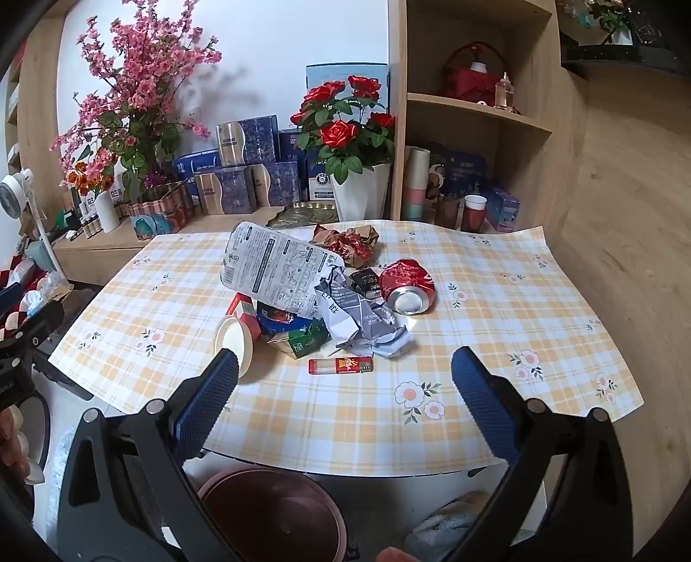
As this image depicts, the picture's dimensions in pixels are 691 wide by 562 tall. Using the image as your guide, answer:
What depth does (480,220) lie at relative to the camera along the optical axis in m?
0.687

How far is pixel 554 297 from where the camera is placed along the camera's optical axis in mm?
454

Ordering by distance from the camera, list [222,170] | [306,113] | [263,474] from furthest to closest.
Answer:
[222,170], [306,113], [263,474]

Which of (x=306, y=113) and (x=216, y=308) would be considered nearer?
(x=216, y=308)

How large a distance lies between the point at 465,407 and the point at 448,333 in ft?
0.435

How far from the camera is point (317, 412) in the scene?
295 mm

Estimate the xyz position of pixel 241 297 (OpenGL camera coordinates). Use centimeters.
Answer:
(-16.1, -3.1, -38.8)

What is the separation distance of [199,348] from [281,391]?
16.2 cm

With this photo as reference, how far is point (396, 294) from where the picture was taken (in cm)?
40.9

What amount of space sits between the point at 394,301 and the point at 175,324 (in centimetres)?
38.7

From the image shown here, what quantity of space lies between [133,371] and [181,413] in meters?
0.411

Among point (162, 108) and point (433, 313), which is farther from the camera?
point (162, 108)

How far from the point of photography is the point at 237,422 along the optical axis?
0.276 metres

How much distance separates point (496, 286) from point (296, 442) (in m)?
0.464

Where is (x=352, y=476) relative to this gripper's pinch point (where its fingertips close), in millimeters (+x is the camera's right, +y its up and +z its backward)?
(6, -178, -100)

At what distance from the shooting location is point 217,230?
30.94 inches

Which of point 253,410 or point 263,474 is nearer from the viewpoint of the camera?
point 253,410

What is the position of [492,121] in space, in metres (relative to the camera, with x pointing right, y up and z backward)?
(0.537, 0.573, -0.747)

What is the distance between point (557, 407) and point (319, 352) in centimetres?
37.2

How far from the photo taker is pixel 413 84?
0.715m

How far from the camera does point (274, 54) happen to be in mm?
701

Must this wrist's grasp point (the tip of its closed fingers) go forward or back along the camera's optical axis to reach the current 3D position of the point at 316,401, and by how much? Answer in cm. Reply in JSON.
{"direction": "forward", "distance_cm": 17.9}

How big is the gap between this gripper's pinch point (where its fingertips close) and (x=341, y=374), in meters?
0.233

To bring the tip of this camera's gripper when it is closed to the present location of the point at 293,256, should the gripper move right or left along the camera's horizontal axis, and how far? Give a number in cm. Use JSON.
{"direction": "left", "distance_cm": 7.5}

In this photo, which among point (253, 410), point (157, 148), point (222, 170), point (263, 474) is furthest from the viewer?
point (157, 148)

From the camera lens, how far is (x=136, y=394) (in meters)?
0.281

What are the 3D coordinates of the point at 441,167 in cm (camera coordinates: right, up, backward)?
(30.7, 35.3, -77.2)
